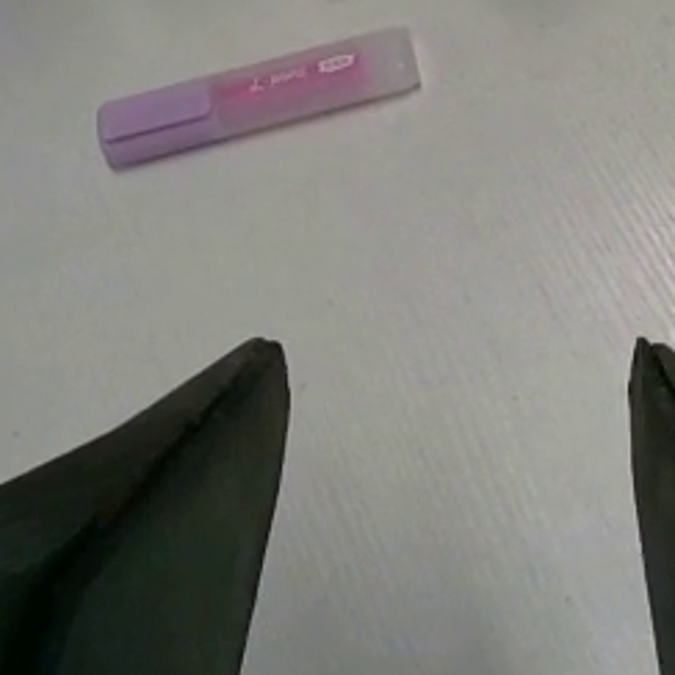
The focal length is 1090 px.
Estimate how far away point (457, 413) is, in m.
0.36
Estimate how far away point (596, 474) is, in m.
0.35
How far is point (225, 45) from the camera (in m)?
0.41
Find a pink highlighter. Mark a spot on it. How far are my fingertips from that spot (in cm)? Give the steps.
Where the fingertips would meet: pixel (455, 369), depth ≈ 14.9 cm
Pink highlighter: pixel (208, 109), depth ≈ 38.3 cm
Forward = object depth - fingertip depth = 38.3 - 14.9 = 23.4 cm
Right of the fingertips ≈ -9.7 cm
Down from the fingertips ≈ -6.6 cm
Straight-line distance = √(forward² + right² + down²) = √(23.4² + (-9.7)² + (-6.6)²) = 26.2 cm
